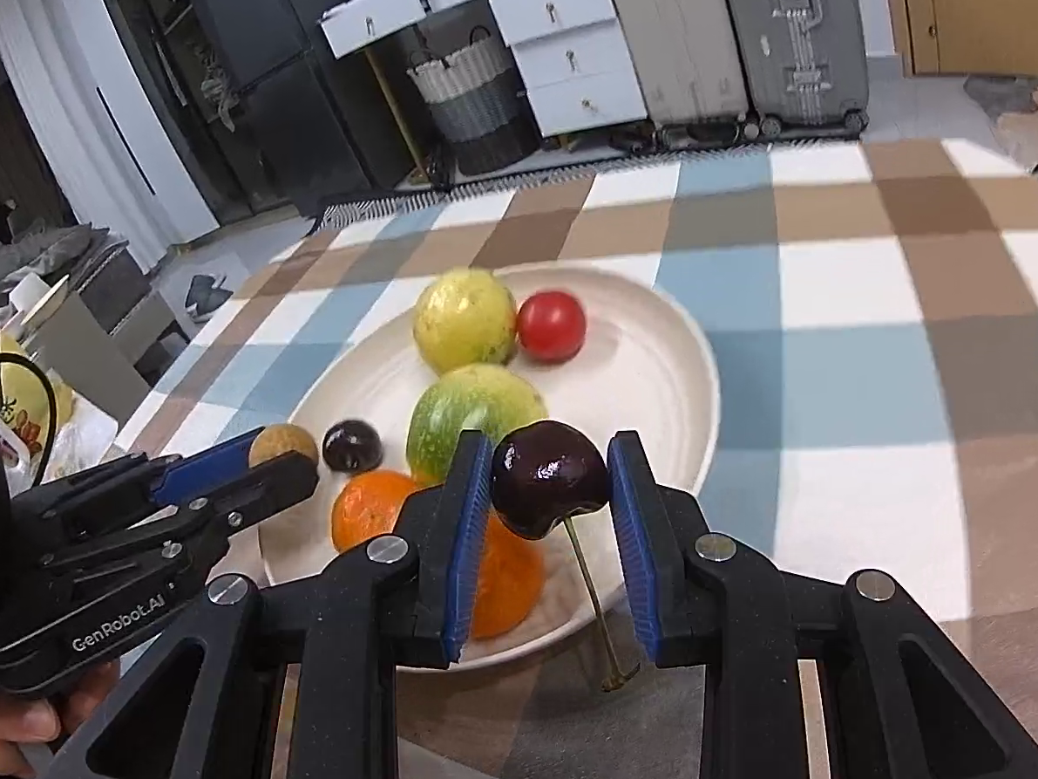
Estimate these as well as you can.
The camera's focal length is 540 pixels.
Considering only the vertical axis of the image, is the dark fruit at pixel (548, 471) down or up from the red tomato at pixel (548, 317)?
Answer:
Down
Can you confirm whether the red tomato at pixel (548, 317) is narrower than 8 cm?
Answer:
Yes
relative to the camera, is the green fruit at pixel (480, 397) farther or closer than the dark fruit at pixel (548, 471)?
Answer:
Farther
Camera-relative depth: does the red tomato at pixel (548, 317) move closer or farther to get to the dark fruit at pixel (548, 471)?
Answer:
Closer
